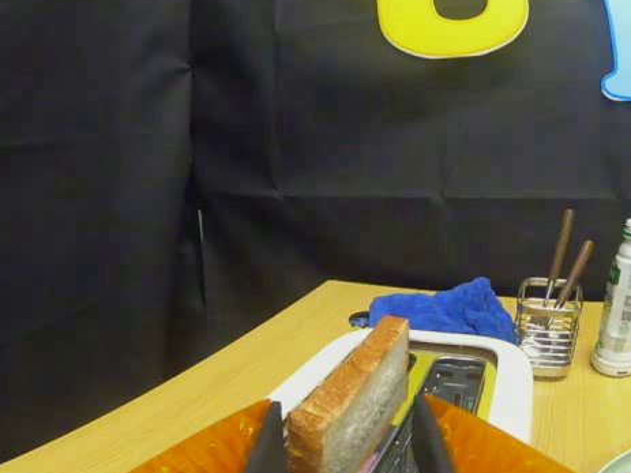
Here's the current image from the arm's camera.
**Is the blue cloth @ column 444, row 310 in excess of 30 centimetres from the lens?
[1] Yes [2] No**
1

**How far away does the white bottle @ column 628, row 303 sit from the point where this was shot?
[1] 38.3 centimetres [2] 98.3 centimetres [3] 157.4 centimetres [4] 61.4 centimetres**
1

**If I drew a straight line from the white toaster @ column 513, row 390 to the white bottle @ column 628, row 303, how long would it be?
[1] 30.6 centimetres [2] 83.8 centimetres [3] 18.4 centimetres [4] 50.6 centimetres**
1

**Which is at less depth: the spot at pixel column 333, row 119 or the white toaster @ column 513, row 390?
[1] the white toaster @ column 513, row 390 [2] the spot at pixel column 333, row 119**
1

**What's the distance between the spot at pixel column 333, row 119 and the blue cloth @ column 444, row 310?
[1] 13.2 centimetres [2] 86.2 centimetres [3] 46.1 centimetres [4] 24.6 centimetres**
3

**Check the photo: how much farther is the spot at pixel column 594, row 374 than the spot at pixel column 68, row 466?
[1] 10.2 centimetres [2] 1.2 centimetres [3] 5.0 centimetres [4] 2.4 centimetres**
1

